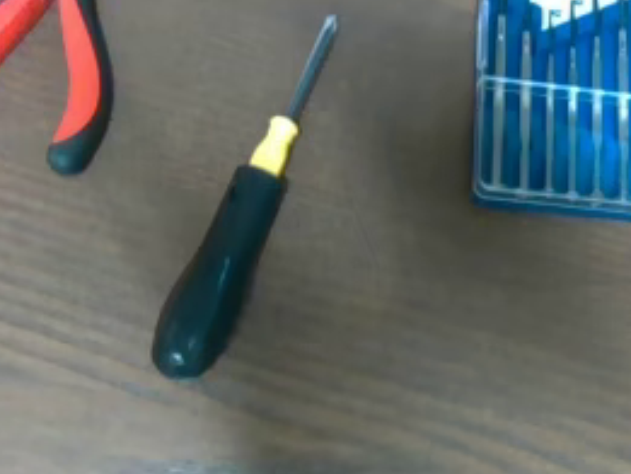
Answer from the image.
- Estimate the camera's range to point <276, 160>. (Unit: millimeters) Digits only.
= 287
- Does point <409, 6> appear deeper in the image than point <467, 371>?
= yes
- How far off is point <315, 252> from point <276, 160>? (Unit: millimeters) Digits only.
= 35
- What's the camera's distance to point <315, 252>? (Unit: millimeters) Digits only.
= 290
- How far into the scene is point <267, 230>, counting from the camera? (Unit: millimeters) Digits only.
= 286
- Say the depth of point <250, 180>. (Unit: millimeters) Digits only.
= 283
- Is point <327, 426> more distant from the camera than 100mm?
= yes
